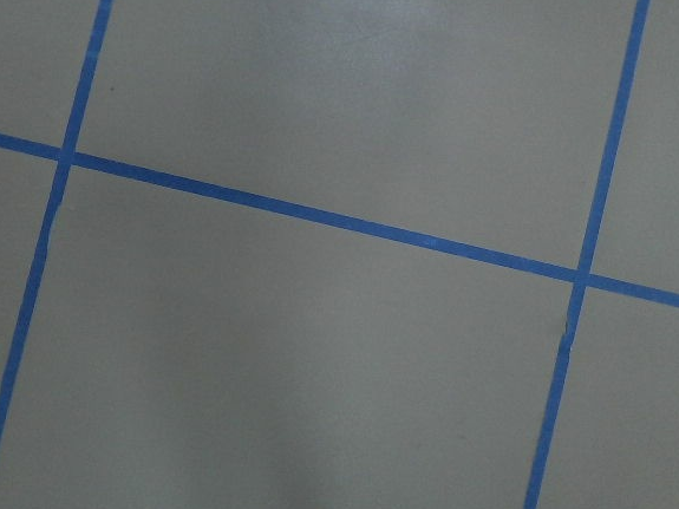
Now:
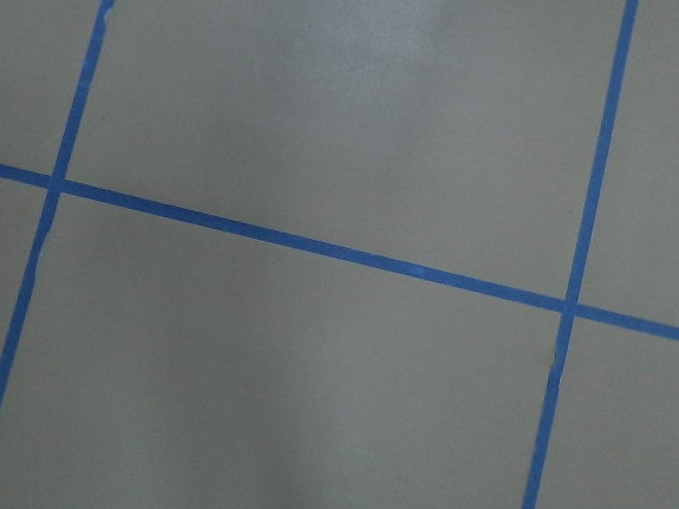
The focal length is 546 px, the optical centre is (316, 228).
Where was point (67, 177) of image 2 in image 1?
[77, 149]
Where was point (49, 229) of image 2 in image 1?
[60, 202]
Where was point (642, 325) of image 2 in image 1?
[654, 295]
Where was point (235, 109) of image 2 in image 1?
[246, 79]
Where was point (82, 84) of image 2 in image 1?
[90, 54]
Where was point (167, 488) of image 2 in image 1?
[182, 456]
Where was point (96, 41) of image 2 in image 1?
[103, 10]
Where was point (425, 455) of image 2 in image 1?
[436, 423]
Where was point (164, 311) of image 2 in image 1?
[177, 283]
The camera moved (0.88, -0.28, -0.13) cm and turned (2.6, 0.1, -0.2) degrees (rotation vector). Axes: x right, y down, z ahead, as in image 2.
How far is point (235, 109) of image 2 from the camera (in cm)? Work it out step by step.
In image 1: (246, 79)
Lens distortion: small
With the camera's turn undone = (246, 79) rotated by (-2.6, -0.1, 0.2) degrees = (246, 105)
Disparity in x = 246 - 235 = 11 px
Pixels from centre = 246 - 316 = -70 px
Depth = (focal length · move right - pixels from centre · move ahead) / disparity = (546 · 0.88 - (-70) · (-0.13)) / 11 = (480.48 - 9.1) / 11 = 471.38 / 11 = 42.9 cm
